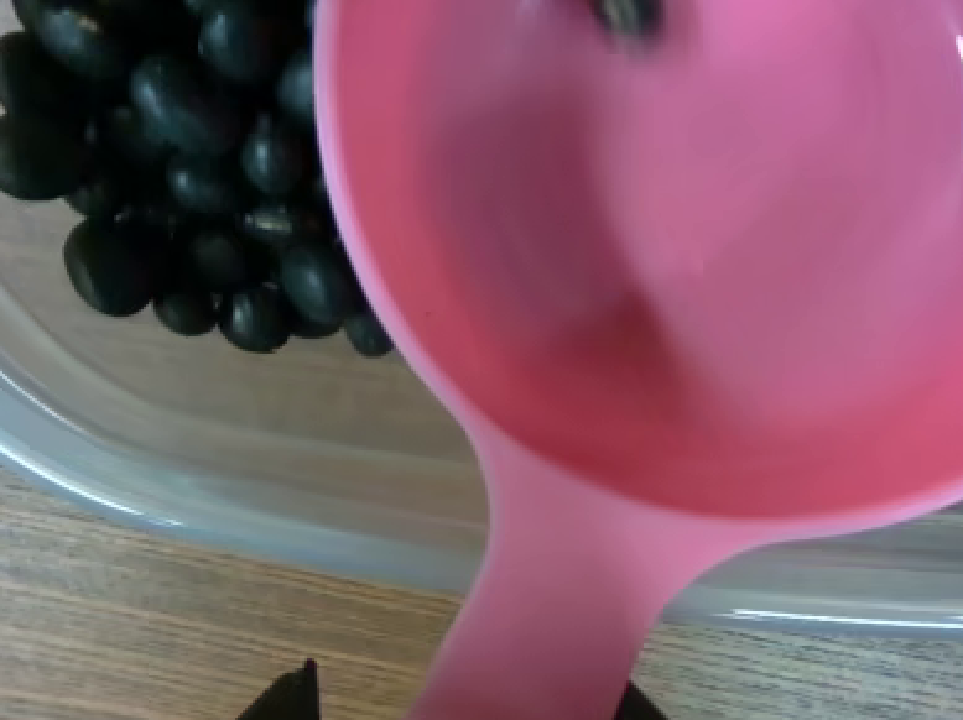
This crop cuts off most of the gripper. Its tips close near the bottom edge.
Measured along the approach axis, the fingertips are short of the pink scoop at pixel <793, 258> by 11mm.
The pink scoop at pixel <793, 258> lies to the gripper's right.
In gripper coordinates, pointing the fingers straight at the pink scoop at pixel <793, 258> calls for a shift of 35mm right and 52mm up.
